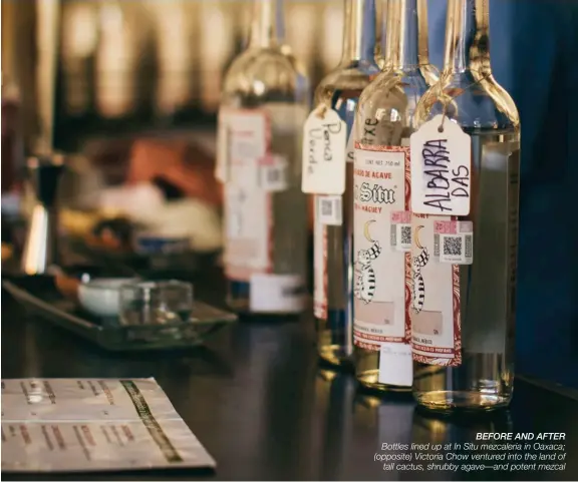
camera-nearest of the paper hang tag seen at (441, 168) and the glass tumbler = paper hang tag
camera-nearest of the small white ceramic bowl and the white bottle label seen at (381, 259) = white bottle label
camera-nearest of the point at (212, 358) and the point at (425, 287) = point at (425, 287)
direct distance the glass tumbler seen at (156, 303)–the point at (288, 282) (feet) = 0.6
